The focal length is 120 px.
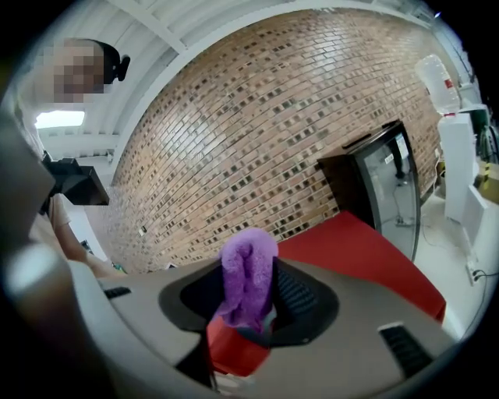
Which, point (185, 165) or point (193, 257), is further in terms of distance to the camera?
point (193, 257)

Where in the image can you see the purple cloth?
[248, 277]

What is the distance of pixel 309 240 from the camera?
539 mm

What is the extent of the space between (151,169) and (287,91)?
4.755 feet

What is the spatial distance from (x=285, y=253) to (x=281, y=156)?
61.6 cm

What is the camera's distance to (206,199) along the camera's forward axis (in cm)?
97.7

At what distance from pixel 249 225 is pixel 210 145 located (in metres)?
0.71

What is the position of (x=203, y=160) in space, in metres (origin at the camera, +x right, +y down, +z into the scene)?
(-0.358, -0.305, 0.893)

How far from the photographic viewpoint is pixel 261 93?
67.9 cm

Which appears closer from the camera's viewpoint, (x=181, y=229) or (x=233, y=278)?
(x=233, y=278)

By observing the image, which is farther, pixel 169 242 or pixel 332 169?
pixel 169 242

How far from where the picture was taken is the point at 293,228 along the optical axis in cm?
89.0

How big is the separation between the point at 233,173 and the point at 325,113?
80.9 centimetres

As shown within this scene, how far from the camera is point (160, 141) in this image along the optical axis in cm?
93.2

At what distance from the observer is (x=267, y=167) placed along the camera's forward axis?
2.669ft

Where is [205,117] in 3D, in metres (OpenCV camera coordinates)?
(-0.333, -0.634, 0.799)

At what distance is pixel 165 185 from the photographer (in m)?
1.04

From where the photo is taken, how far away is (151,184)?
1083 millimetres
